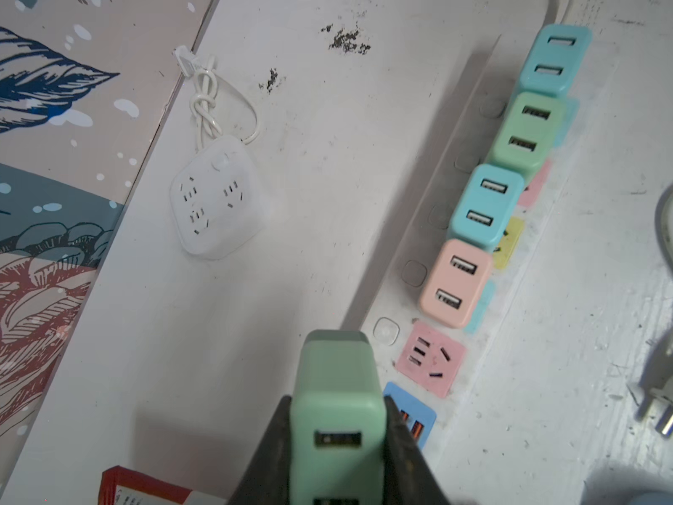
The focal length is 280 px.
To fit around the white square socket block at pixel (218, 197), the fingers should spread 9.8 cm.
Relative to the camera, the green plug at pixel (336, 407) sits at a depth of 7.4 cm.
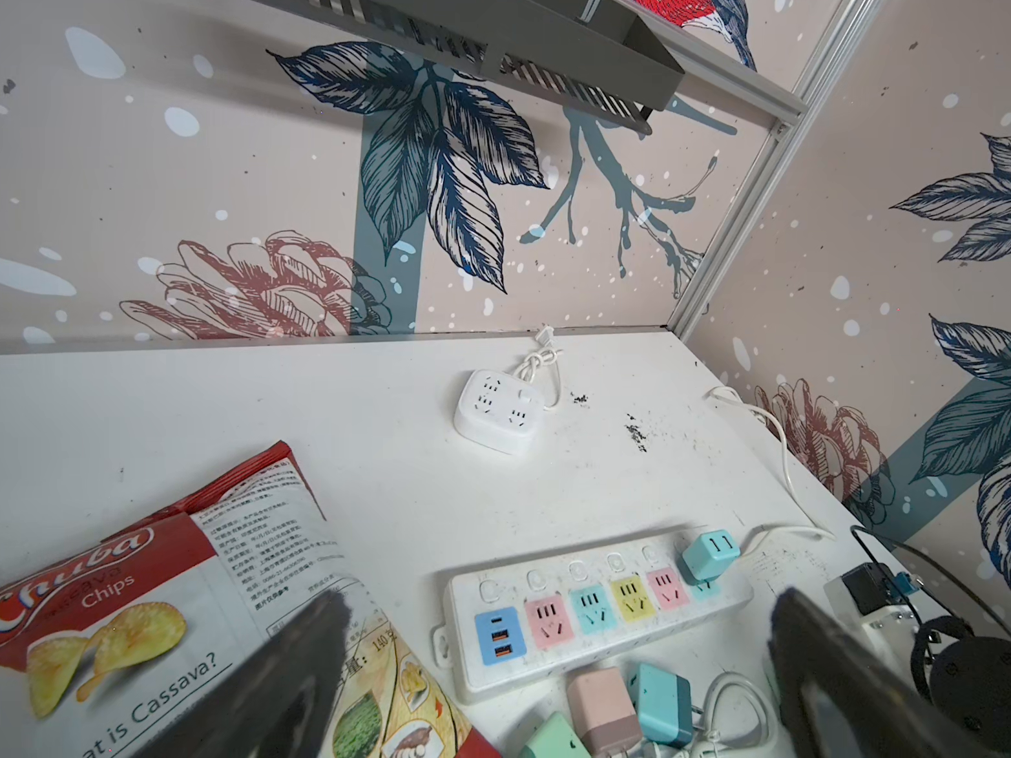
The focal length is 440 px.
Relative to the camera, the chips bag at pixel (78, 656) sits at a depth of 21.6 cm.
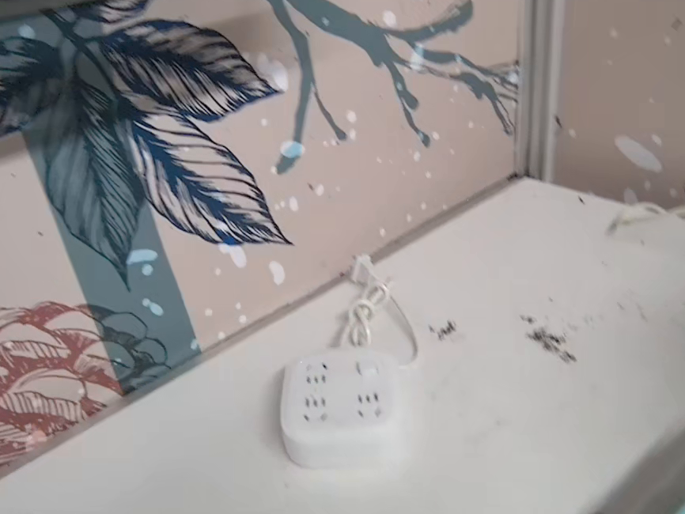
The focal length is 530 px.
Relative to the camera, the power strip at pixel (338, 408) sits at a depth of 41.7 cm.
